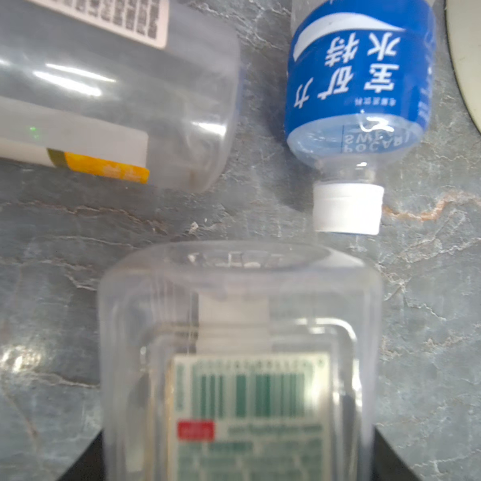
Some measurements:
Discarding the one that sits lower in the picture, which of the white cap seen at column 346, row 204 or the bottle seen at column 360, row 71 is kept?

The bottle

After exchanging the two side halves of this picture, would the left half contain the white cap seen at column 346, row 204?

Yes

